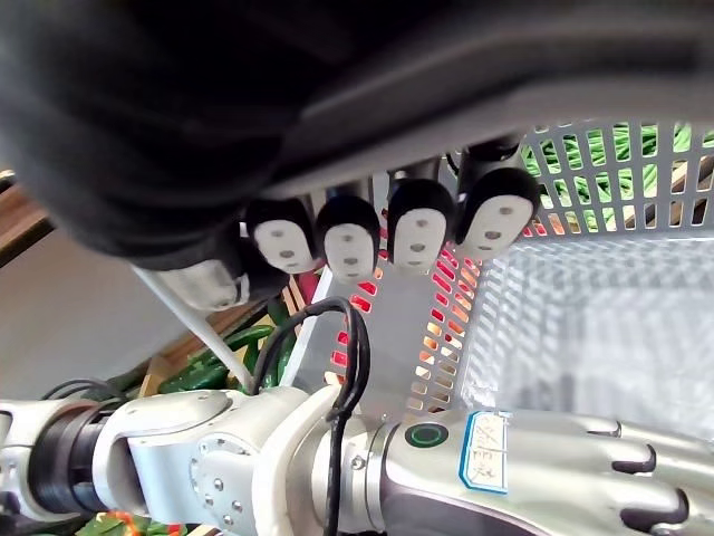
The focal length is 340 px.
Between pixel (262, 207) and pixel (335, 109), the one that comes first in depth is pixel (335, 109).
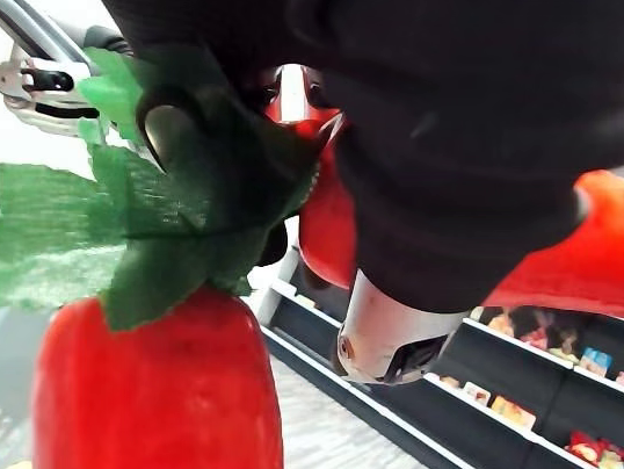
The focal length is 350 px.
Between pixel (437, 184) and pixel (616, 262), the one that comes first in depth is pixel (437, 184).
